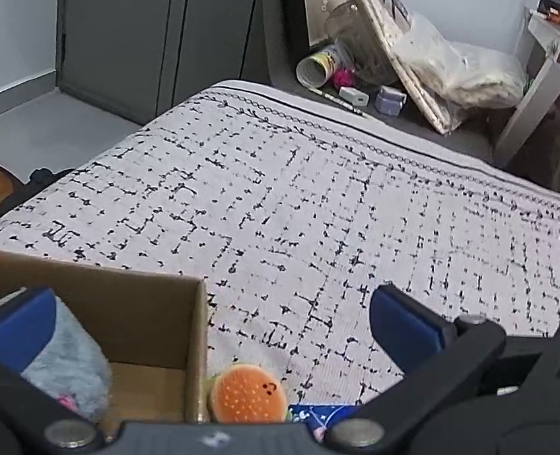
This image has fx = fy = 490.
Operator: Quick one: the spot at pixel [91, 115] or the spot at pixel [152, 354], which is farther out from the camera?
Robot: I'd go with the spot at pixel [91, 115].
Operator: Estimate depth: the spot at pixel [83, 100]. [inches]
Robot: It's about 62.9 inches away.
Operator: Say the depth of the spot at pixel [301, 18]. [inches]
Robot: The depth is 33.6 inches.
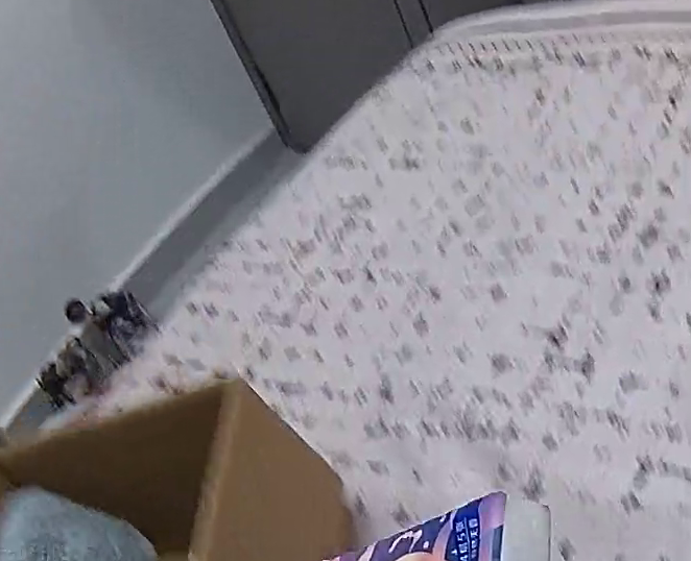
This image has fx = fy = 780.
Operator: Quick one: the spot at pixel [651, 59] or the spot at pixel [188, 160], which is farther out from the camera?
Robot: I'd go with the spot at pixel [188, 160].
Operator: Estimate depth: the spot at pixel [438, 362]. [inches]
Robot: It's about 14.7 inches away.
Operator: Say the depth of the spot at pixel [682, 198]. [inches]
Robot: The depth is 15.7 inches.
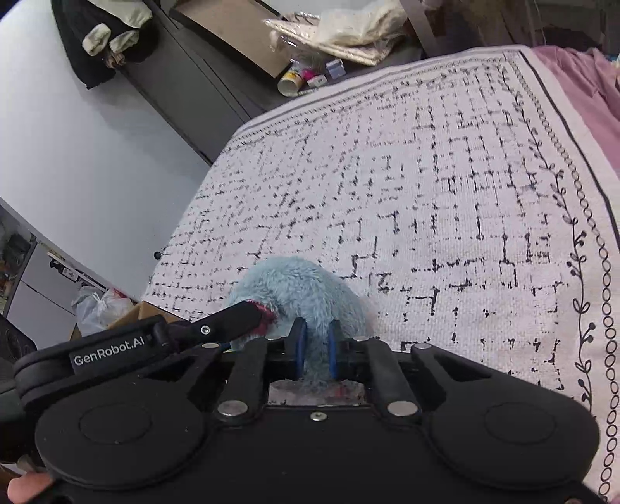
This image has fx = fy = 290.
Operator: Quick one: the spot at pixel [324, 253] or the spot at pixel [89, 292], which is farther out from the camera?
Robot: I'd go with the spot at pixel [89, 292].
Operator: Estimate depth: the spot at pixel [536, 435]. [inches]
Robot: It's about 1.4 inches away.
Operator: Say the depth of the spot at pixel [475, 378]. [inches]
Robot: The depth is 2.7 inches.
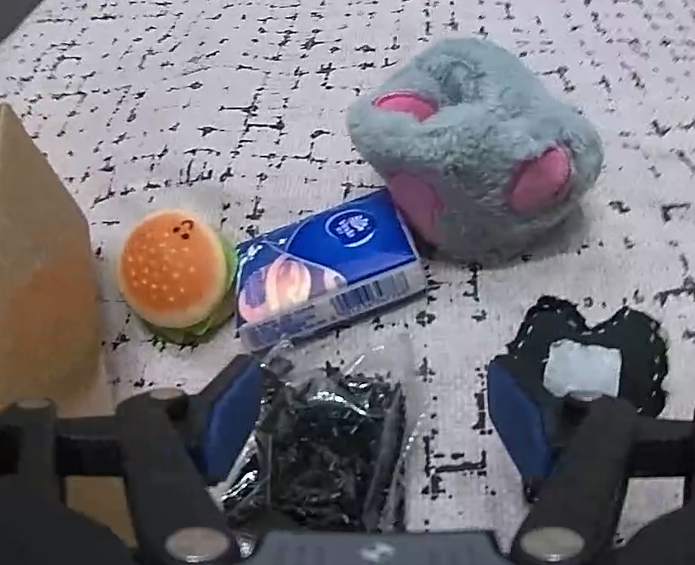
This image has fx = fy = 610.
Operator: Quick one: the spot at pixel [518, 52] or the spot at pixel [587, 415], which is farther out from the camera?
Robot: I'd go with the spot at pixel [518, 52].
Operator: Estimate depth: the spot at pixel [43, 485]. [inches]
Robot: It's about 2.8 inches away.
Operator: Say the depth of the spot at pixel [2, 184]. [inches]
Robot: The depth is 7.1 inches.
